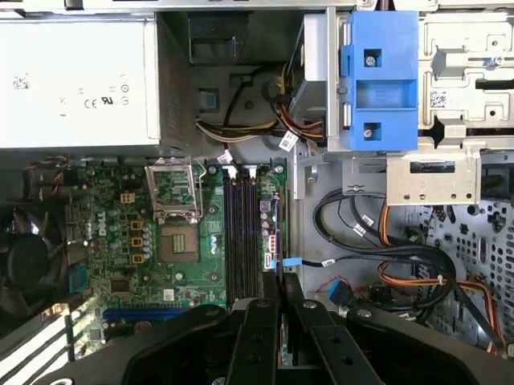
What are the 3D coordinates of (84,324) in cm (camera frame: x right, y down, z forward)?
(-19.5, 14.5, 35.5)

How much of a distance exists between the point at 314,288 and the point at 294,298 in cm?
25.0

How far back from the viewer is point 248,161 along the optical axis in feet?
1.158

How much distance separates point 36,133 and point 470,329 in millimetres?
367

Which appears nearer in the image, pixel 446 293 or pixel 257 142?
pixel 446 293

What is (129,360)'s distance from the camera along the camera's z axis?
82mm

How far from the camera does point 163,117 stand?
20.9 cm

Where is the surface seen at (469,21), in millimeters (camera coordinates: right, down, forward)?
(132, -109, 196)

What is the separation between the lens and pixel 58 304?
327 mm

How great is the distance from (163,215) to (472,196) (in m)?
0.279

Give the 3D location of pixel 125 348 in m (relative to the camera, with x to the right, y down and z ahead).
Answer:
(-0.037, 0.042, 0.087)

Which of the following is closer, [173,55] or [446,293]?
[173,55]

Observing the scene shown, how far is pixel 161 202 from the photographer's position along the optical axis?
1.130 feet

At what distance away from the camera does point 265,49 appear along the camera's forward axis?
0.285 m

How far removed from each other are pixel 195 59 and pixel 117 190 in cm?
20.1

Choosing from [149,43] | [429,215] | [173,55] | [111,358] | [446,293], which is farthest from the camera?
[429,215]

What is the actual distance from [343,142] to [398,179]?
43 millimetres

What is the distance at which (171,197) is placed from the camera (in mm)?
346

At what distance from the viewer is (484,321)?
22.1 cm

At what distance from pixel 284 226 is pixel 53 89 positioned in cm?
24.2

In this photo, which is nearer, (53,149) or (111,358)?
(111,358)

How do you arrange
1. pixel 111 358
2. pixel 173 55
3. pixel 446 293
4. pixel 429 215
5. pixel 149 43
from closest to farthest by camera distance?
pixel 111 358 < pixel 149 43 < pixel 173 55 < pixel 446 293 < pixel 429 215

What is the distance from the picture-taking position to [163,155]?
0.307 m
